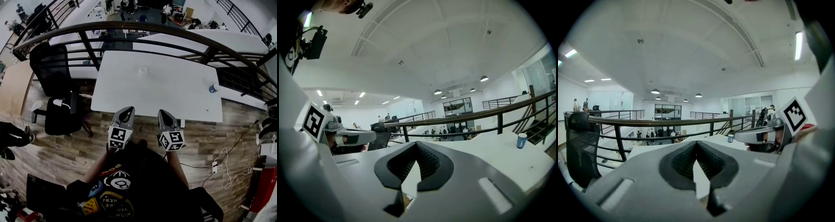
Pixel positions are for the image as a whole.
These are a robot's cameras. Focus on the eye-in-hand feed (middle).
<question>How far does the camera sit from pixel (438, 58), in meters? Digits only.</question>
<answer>2.77</answer>
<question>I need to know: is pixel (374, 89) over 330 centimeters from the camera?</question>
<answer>No</answer>
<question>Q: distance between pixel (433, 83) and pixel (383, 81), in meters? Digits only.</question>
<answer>3.86</answer>
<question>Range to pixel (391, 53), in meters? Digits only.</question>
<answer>2.02</answer>
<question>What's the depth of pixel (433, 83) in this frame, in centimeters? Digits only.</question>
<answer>503</answer>
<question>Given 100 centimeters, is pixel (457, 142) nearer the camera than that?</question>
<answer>Yes</answer>
